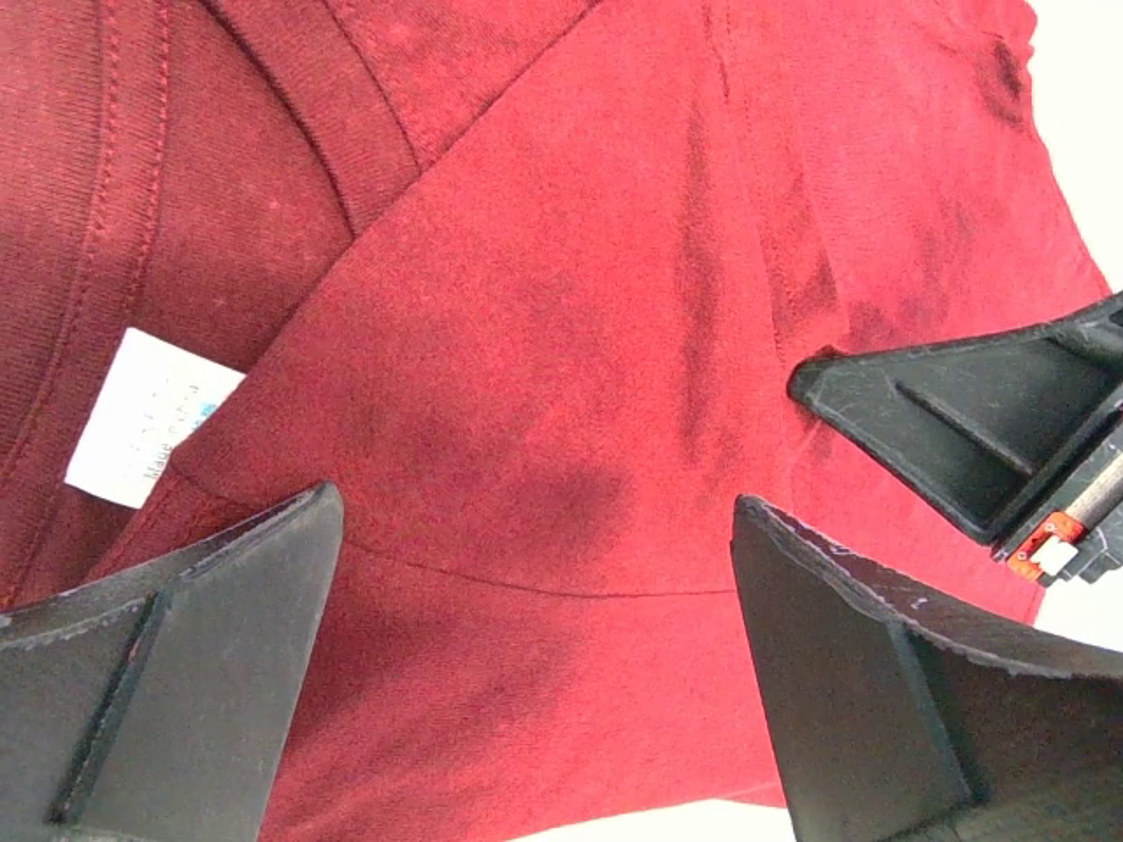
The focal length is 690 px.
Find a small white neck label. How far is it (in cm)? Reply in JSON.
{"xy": [162, 390], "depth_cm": 12.9}
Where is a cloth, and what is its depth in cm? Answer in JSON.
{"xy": [520, 255], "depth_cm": 16.9}
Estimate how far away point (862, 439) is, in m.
0.23
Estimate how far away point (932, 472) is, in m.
0.21
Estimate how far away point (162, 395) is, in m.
0.13
